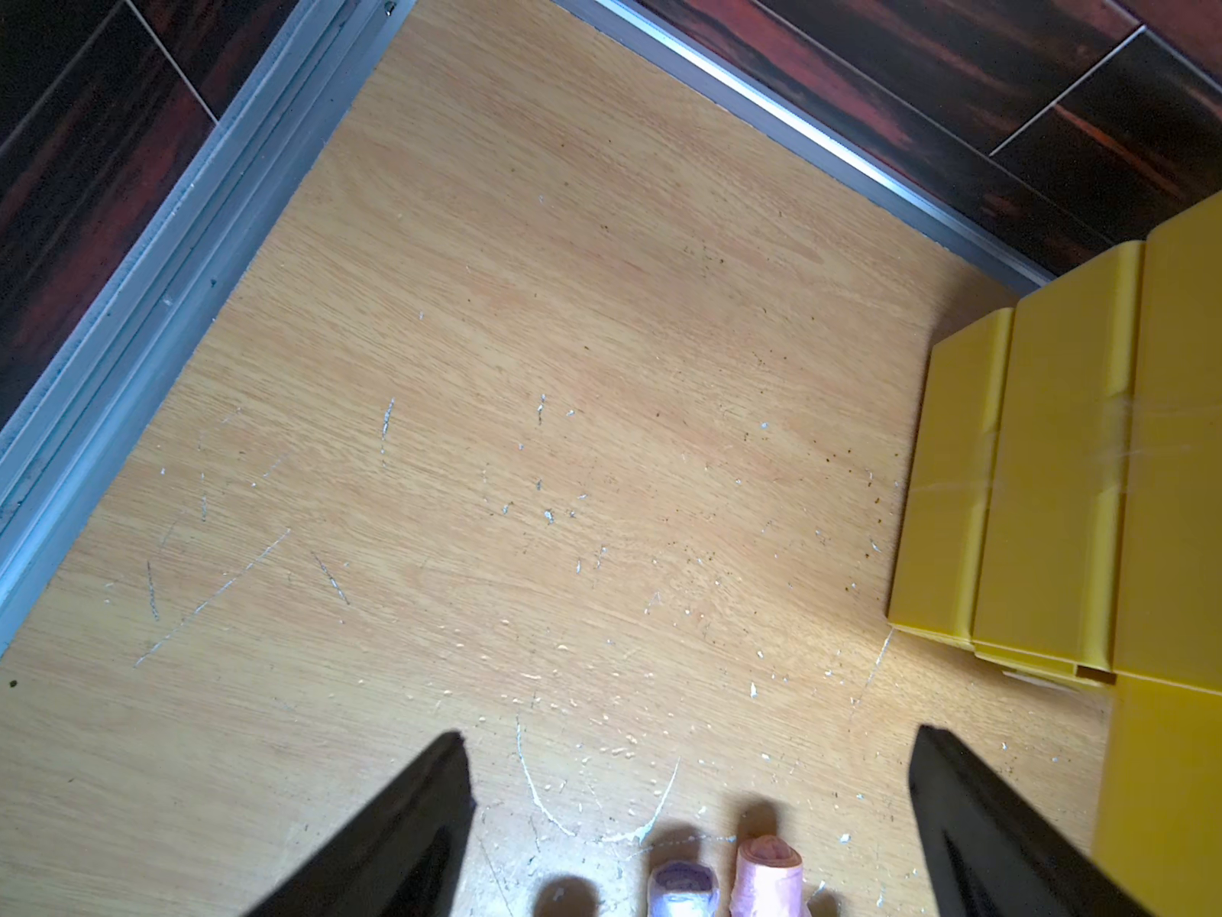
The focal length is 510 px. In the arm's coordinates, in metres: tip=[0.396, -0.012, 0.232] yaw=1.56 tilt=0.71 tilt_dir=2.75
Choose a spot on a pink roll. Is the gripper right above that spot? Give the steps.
Pink roll: pixel (770, 864)
Going straight down, the gripper lands at: (571, 626)
Error right in the picture ≈ 0.109 m
Error up in the picture ≈ -0.120 m
Picture right, in the arm's axes = (cos(yaw), sin(yaw)) = (cos(1.56), sin(1.56)) = (0.011, 1.000)
Picture up, in the arm's axes = (-sin(yaw), cos(yaw)) = (-1.000, 0.011)
Move = error right × picture right + error up × picture up = 0.109 × (0.011, 1.000) + (-0.120) × (-1.000, 0.011) = (0.121, 0.108) m
Target = tip + move = (0.396, -0.012) + (0.121, 0.108) = (0.517, 0.096) m
Length of the move = √(0.121² + 0.108²) = 0.162 m
Lined up (within 0.02 m)? 0.162 ≥ 0.02, so no
